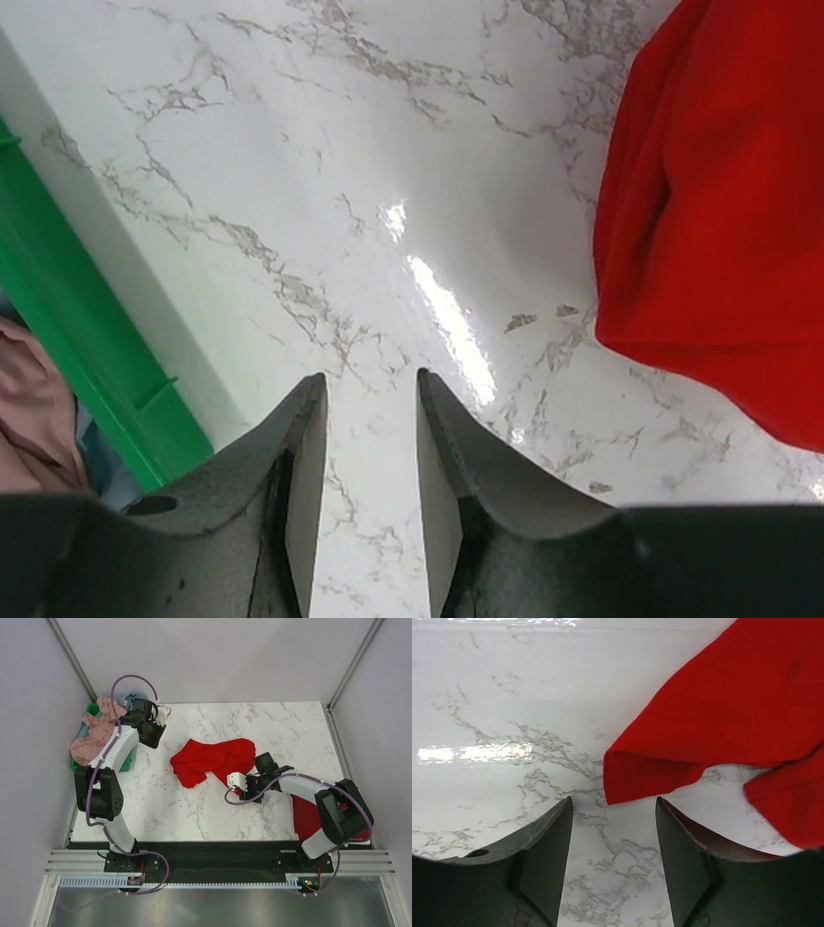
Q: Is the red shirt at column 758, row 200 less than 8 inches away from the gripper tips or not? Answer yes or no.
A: yes
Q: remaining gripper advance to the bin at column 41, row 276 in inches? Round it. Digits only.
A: 3
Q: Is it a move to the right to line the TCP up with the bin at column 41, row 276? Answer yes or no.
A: no
